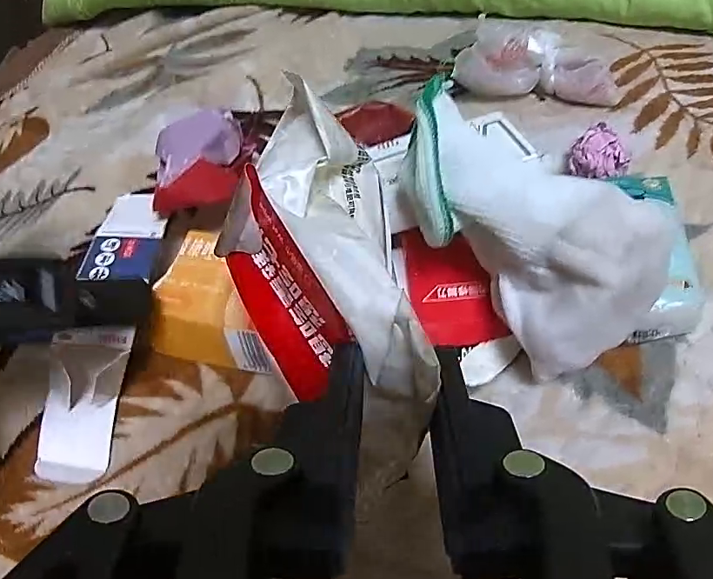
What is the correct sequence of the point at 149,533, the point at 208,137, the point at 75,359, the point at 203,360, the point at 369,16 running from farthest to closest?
the point at 369,16, the point at 208,137, the point at 203,360, the point at 75,359, the point at 149,533

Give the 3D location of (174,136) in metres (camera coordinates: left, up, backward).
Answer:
(0.093, 0.075, -0.250)

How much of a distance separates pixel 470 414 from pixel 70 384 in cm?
16.5

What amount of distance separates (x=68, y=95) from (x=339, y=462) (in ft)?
1.579

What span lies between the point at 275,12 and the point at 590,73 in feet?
1.058

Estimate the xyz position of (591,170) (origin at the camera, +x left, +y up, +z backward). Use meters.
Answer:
(-0.109, 0.053, -0.226)

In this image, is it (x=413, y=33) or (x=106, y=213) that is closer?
(x=106, y=213)

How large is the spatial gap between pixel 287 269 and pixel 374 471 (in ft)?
0.188

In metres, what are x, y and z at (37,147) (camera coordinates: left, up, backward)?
(0.275, 0.112, -0.386)

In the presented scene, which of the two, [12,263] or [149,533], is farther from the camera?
[12,263]

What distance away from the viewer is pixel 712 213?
0.676ft

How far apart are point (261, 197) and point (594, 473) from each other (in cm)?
13.1

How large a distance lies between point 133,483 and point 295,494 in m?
0.132

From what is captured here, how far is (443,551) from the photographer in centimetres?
14.5

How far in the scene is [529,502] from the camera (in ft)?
0.243

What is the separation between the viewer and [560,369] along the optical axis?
6.22 inches

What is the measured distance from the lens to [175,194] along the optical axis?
9.24 inches

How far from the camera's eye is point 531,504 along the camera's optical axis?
0.074 metres

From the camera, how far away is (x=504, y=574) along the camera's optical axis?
0.236ft

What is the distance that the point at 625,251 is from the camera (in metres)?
0.143

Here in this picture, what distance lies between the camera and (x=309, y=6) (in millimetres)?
444

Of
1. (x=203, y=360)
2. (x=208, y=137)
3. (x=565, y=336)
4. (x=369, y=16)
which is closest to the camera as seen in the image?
(x=565, y=336)

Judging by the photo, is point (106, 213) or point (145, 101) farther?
point (145, 101)
